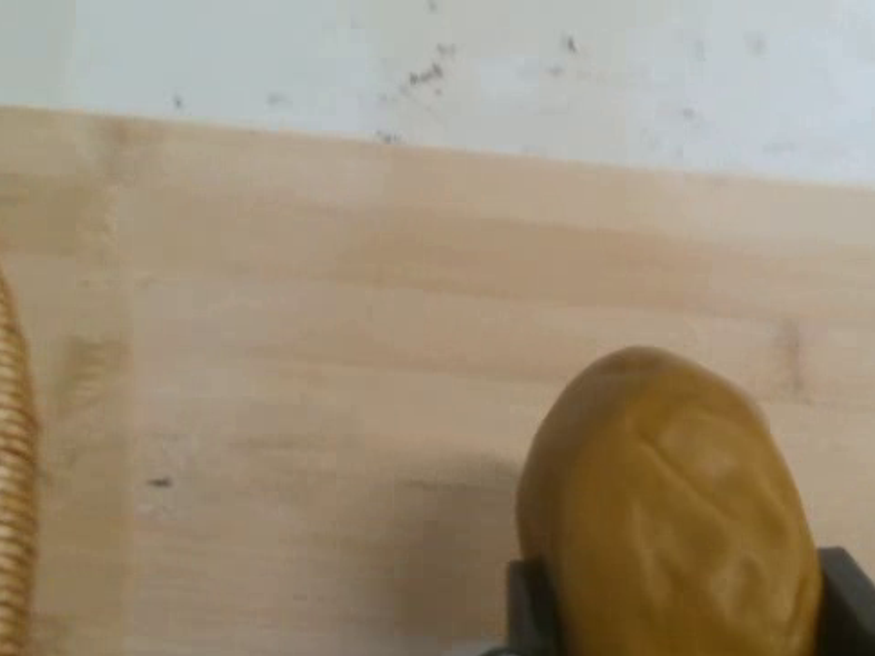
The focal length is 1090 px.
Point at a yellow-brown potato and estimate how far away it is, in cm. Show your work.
Position in the image: (680, 562)
Endpoints: (565, 626), (806, 523)
Size in pixels = √((806 - 565)² + (626 - 523)²) = 262 px
Real size ≈ 4.2 cm
Depth = focal length × real size / size in pixels = 1090 × 4.2 / 262 = 17.5 cm
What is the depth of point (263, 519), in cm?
26.8
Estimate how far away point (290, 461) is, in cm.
27.3
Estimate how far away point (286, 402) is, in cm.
27.8
